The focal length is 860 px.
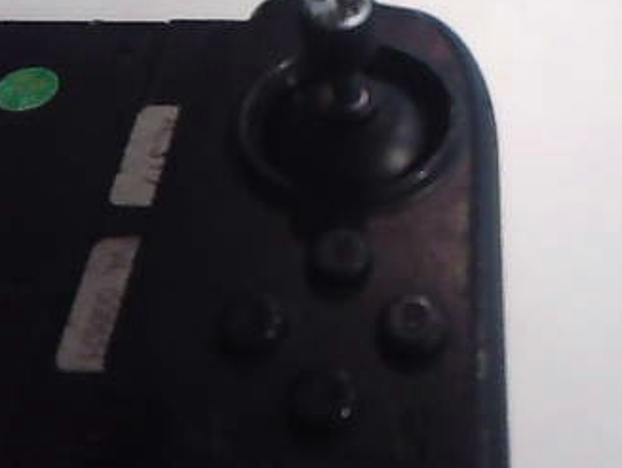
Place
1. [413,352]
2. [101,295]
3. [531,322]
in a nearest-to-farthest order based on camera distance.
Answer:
[413,352]
[101,295]
[531,322]

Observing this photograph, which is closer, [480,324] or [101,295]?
[480,324]

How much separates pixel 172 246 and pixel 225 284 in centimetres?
1.0

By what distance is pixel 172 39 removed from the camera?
0.479 ft

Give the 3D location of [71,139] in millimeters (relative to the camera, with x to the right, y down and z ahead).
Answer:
(-36, -14, 134)

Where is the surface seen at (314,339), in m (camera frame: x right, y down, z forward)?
(0.001, 0.012, 0.099)

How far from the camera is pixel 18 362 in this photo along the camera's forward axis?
116 mm

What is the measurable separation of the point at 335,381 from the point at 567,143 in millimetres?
84

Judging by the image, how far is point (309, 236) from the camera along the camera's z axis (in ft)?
0.35

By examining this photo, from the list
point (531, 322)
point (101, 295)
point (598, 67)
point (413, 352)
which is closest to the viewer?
point (413, 352)

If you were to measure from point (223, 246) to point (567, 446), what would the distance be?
63 mm

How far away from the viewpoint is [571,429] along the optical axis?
132 millimetres

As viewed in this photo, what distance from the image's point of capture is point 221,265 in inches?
4.21

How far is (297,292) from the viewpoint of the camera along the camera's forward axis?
102mm

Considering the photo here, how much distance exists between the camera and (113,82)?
0.462 feet

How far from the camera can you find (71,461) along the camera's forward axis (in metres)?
0.11

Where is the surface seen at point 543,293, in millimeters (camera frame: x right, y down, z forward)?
(39, 10, 143)

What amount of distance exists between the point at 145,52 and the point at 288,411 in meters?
0.07

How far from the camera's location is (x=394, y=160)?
0.357 ft

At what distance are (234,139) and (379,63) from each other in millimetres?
23

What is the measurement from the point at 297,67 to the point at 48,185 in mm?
40

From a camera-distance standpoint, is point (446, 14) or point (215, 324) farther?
point (446, 14)

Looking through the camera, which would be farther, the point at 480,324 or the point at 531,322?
the point at 531,322
